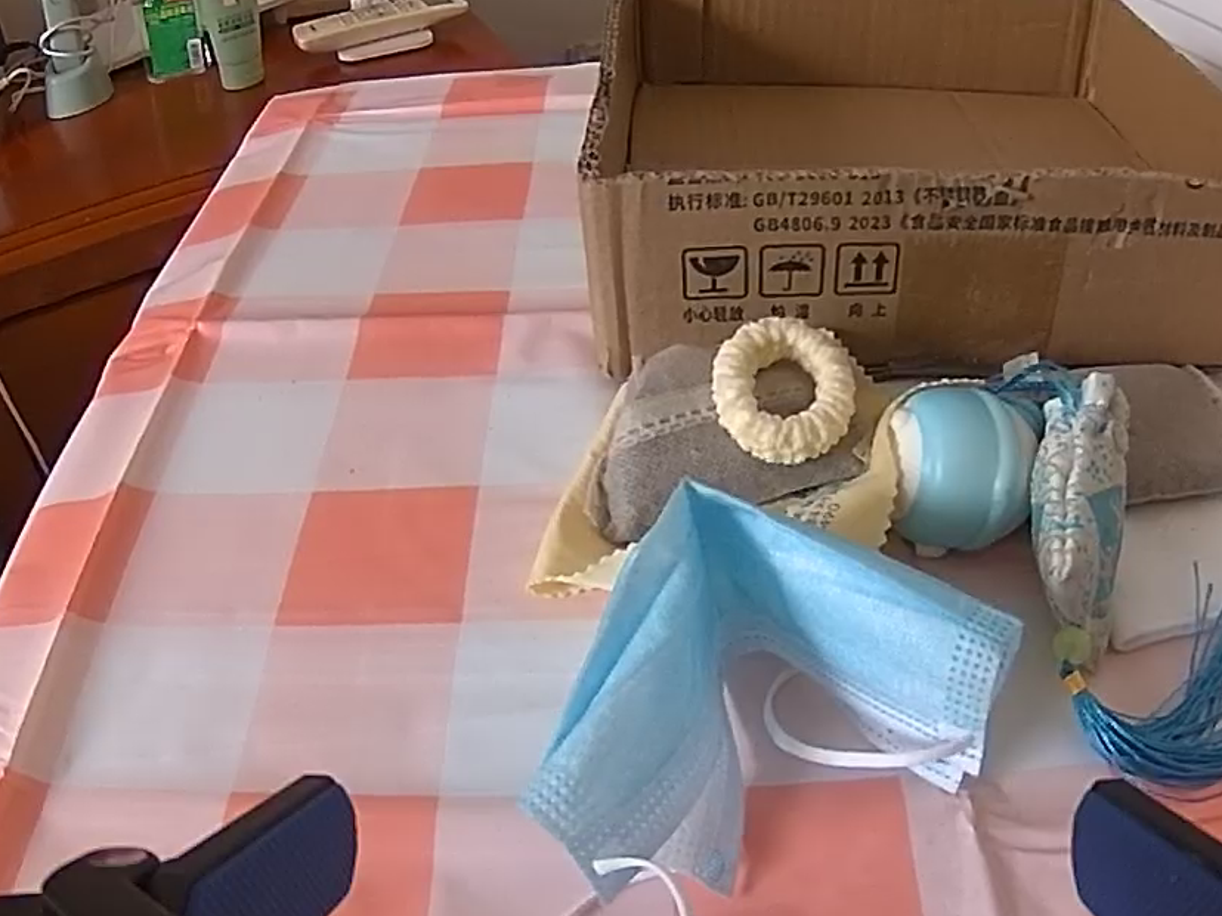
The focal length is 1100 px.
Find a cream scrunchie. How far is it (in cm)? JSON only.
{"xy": [773, 438], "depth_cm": 30.7}
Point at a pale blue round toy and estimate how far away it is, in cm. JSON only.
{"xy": [962, 445], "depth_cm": 29.3}
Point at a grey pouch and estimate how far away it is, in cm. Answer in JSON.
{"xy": [667, 438], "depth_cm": 32.0}
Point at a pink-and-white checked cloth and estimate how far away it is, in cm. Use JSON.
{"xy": [272, 557], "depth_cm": 31.7}
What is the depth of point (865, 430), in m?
0.33
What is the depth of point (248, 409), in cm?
36.4
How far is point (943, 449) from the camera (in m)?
0.29
